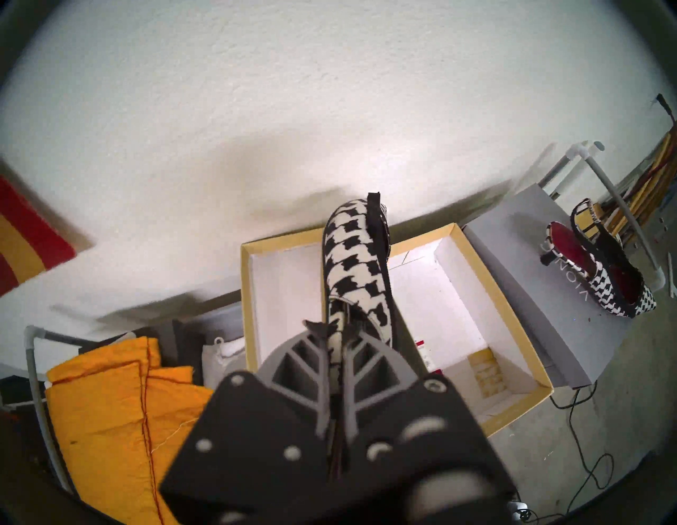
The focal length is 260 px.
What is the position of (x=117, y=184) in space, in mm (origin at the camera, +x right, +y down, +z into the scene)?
(-185, -65, 189)

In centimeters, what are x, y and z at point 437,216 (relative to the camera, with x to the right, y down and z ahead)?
(19.9, -8.7, 49.8)

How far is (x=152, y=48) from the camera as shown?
11.7 centimetres

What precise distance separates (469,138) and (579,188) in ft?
2.10

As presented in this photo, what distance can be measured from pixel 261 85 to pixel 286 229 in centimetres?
19.6

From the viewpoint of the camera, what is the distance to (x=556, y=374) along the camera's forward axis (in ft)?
1.02

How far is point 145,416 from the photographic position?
0.24m

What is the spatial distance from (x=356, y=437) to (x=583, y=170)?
27.68 inches

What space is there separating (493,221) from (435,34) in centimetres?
27.9

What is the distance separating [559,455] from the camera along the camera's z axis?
39.24 inches

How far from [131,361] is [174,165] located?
0.24m

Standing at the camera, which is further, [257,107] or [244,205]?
[244,205]

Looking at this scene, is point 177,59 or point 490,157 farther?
point 490,157

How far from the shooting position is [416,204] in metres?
0.42

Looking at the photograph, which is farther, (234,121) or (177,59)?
(234,121)

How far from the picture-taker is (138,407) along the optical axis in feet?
0.78

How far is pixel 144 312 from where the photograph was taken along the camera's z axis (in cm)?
40.6

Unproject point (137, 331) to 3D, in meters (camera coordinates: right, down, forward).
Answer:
(-0.266, 0.094, 0.309)

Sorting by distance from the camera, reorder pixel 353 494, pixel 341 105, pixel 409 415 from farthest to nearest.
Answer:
pixel 341 105, pixel 409 415, pixel 353 494

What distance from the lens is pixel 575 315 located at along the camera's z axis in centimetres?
29.6

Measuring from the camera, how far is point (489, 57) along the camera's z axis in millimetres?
203

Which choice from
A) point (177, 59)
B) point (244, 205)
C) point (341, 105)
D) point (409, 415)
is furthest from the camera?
point (244, 205)

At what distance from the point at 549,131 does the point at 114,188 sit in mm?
583
